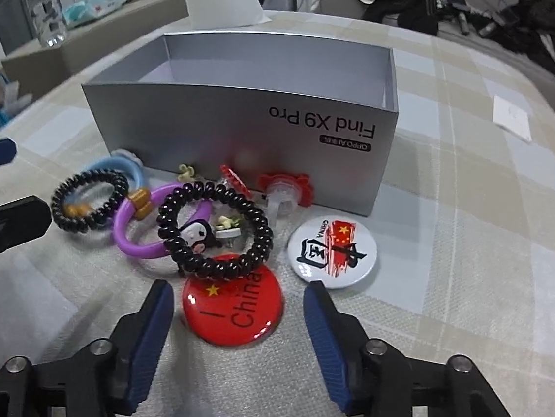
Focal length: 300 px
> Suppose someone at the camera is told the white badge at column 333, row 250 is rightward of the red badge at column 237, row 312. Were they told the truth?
yes
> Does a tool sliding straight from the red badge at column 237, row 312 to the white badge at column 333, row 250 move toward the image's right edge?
yes
